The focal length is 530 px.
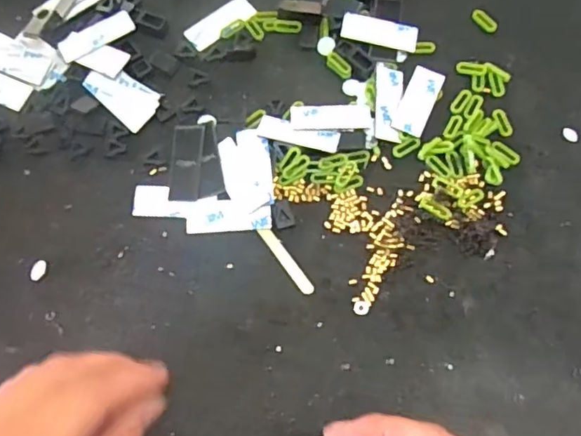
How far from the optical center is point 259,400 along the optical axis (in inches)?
11.75

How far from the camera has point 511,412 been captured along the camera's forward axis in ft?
0.970

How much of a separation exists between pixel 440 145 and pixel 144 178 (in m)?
0.188

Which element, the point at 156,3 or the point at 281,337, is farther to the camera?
the point at 156,3

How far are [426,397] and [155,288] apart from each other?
0.166 metres

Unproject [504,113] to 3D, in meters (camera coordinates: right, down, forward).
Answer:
(0.140, -0.068, 0.349)

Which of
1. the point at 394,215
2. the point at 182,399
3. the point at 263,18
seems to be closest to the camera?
the point at 182,399

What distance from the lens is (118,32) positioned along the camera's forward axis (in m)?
0.356

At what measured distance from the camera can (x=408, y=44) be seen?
360 millimetres

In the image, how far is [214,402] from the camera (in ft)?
0.978

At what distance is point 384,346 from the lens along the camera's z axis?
308 millimetres

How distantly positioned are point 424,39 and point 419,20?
0.049ft

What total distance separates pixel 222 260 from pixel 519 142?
0.669ft

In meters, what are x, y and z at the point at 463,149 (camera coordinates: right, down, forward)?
(0.110, -0.044, 0.338)

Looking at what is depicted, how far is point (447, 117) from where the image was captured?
346mm

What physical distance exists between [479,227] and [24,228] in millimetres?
278

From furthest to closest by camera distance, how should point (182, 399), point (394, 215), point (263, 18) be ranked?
point (263, 18) → point (394, 215) → point (182, 399)

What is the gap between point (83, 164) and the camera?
0.339 m

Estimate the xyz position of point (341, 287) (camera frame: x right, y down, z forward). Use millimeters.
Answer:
(30, 41, 316)

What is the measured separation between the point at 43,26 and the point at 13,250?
0.497 feet

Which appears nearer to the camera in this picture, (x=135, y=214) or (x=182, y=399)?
(x=182, y=399)

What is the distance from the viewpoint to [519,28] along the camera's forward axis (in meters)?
0.367

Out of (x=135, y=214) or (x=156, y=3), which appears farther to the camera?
(x=156, y=3)
